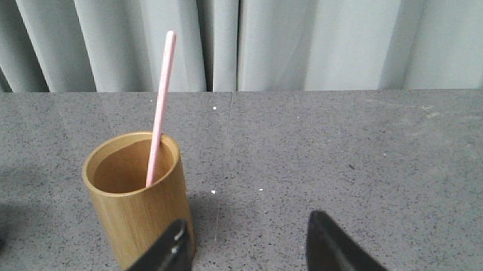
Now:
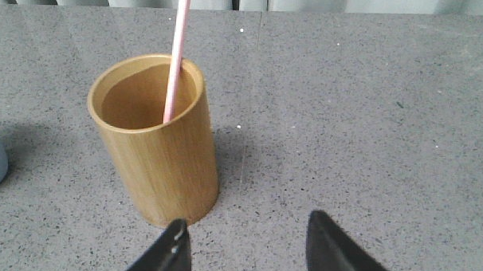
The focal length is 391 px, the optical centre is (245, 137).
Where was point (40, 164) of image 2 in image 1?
[32, 234]
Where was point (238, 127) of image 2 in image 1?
[212, 191]
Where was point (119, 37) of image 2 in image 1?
[105, 117]
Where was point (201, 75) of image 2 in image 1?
[177, 147]
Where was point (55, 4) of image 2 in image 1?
[47, 91]
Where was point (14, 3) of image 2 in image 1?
[10, 91]
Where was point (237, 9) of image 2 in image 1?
[210, 90]
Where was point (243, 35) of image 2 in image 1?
[216, 112]
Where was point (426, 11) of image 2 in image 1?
[371, 87]
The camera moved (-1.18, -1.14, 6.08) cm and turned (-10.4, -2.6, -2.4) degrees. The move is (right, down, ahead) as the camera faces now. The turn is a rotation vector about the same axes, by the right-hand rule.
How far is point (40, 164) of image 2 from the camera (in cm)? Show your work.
Same point in image 1: (32, 234)
Lens distortion: small
Corrected for the turn = (32, 234) rotated by (10.4, 2.6, 2.4) degrees = (57, 152)
Shift in x = 57 − 40 = 17 px
Pixels from centre = 57 − 245 = -188 px
Depth = (focal length × move right − pixels from centre × move ahead) / shift = (391 × (-1.18) − (-188) × 6.08) / 17 = (-461.38 − (-1143.04)) / 17 = 681.66 / 17 = 40.1 cm
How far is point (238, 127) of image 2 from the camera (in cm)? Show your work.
Same point in image 1: (212, 191)
Lens distortion: small
Corrected for the turn = (212, 191) rotated by (10.4, 2.6, 2.4) degrees = (229, 119)
Shift in x = 229 − 238 = -9 px, too small to triangulate
Estimated depth ≈ 42.5 cm
